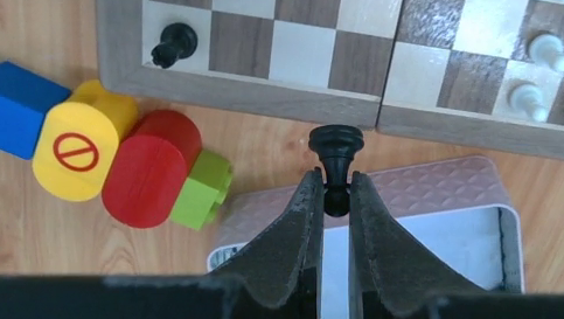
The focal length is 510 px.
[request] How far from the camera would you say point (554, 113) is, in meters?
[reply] approximately 0.245 meters
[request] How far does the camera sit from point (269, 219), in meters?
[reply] approximately 0.290 meters
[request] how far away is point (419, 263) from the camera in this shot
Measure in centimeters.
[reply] approximately 8.1 centimeters
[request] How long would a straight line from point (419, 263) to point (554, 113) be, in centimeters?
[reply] approximately 20.6 centimeters
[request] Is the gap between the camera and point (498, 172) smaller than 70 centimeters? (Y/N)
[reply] Y
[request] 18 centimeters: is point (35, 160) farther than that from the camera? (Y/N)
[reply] Y
